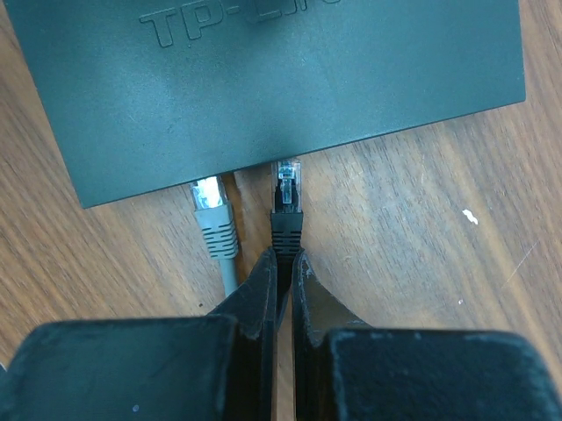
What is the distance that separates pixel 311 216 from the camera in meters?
0.149

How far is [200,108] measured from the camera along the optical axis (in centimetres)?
11.4

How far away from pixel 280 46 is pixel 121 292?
124mm

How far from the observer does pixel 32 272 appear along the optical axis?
15.3 centimetres

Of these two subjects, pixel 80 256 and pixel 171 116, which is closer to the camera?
pixel 171 116

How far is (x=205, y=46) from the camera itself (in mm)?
109

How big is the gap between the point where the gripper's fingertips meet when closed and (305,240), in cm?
1.1

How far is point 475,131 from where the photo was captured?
0.462 feet

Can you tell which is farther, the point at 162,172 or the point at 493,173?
the point at 493,173

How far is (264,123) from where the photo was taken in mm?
115

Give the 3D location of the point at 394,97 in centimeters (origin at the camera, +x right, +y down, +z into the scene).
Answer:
(3.5, -3.9, 11.4)

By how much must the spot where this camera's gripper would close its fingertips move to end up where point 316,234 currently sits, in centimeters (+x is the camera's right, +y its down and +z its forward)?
(1.4, -1.0, 0.1)

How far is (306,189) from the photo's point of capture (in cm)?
14.6

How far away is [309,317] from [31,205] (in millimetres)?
135

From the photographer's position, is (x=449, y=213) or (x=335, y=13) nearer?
(x=335, y=13)

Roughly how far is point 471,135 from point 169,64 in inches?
4.68

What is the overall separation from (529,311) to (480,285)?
28mm

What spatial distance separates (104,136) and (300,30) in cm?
7.3

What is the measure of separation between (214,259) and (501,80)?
121mm

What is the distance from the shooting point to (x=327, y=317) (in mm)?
82

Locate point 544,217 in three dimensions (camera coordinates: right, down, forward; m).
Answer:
(0.113, 0.001, 0.150)

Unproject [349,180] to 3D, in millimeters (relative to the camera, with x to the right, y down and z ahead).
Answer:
(26, -15, 145)

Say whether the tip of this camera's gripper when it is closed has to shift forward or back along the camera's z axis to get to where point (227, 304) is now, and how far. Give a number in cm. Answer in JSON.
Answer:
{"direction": "back", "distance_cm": 6.0}

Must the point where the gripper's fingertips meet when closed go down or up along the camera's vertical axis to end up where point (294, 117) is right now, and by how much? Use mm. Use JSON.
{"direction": "up", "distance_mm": 51}

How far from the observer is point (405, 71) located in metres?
0.112
